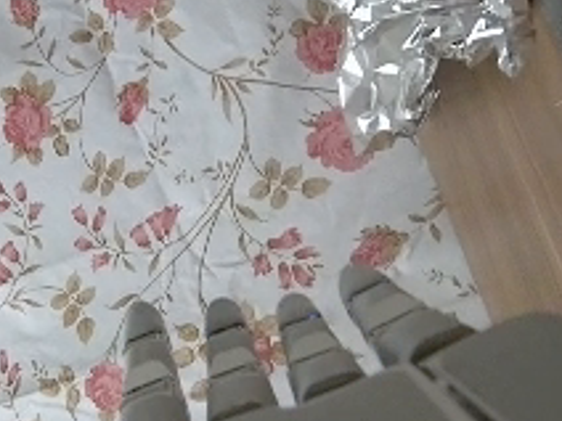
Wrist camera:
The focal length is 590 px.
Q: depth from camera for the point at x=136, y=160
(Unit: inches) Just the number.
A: 23.5
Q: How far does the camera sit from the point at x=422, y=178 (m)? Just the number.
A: 0.559
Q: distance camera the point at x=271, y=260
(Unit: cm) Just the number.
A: 55.3
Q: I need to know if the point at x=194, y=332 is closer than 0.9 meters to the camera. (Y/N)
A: Y
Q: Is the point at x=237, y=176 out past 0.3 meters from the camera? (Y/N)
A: Y
